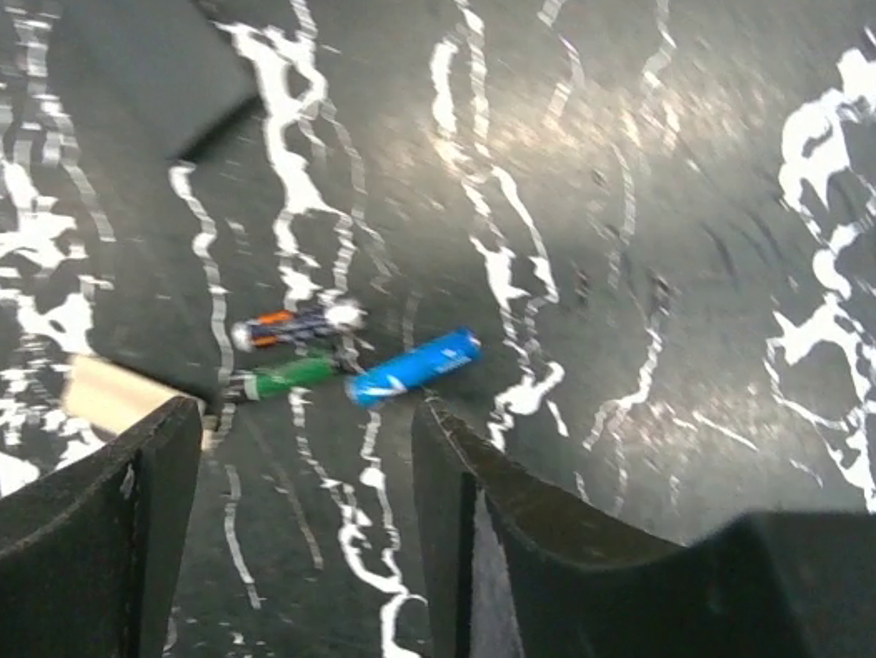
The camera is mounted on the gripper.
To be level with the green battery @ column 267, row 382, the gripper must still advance 6cm.
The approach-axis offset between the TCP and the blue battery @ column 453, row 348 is 5cm.
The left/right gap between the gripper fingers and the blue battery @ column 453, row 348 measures 4cm right.
